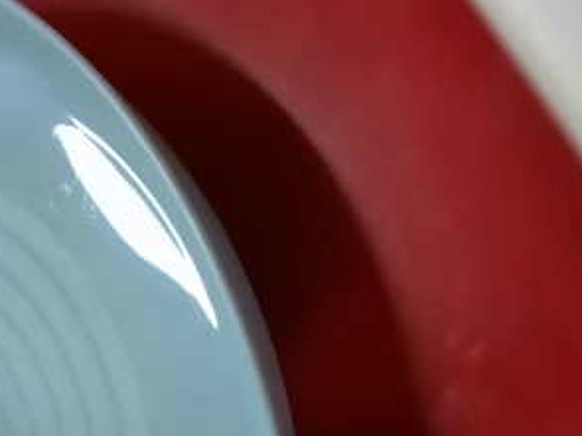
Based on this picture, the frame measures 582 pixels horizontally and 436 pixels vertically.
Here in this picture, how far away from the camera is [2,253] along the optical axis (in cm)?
12.0

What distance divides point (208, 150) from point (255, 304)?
0.026m

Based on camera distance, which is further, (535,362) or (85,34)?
(85,34)

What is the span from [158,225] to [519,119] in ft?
0.185

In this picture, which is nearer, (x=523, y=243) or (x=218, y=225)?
(x=523, y=243)

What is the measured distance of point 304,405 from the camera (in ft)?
0.316

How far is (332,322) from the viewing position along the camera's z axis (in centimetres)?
9.4

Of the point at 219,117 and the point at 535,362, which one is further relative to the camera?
the point at 219,117

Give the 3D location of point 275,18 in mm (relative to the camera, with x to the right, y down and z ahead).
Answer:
(-2, -30, 99)

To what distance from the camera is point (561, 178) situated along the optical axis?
7.9 centimetres

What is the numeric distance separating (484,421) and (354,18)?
58 millimetres

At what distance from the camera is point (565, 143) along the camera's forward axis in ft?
0.259

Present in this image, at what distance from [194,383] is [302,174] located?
3.7cm

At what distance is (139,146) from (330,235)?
0.035 meters

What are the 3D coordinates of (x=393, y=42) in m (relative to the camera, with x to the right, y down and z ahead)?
(0.014, -0.024, 0.090)

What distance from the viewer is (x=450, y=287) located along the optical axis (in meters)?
0.086

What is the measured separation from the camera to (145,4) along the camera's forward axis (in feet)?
0.365

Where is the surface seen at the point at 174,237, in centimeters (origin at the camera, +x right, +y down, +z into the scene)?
(-1.9, 0.3, 10.2)

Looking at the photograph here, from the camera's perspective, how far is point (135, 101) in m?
0.113

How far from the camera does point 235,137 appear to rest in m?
0.103
